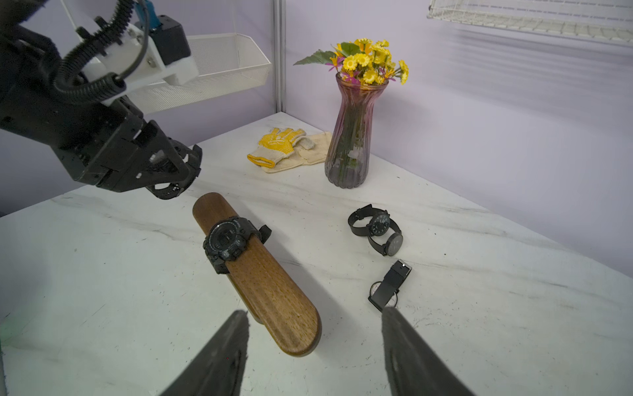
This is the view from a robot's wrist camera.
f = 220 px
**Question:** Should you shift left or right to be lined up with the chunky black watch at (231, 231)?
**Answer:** Left.

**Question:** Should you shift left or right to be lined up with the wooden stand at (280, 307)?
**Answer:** Left.

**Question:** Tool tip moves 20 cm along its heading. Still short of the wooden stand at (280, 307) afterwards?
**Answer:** Nope.

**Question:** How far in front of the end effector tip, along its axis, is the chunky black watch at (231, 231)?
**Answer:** 0.167 m.

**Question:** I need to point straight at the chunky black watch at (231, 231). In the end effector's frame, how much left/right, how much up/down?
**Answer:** Left: 0.103 m, down: 0.077 m.

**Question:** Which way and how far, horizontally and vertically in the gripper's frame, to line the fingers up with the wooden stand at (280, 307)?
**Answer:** Left: 0.035 m, down: 0.116 m.

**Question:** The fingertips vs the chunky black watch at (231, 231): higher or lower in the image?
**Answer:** Lower.

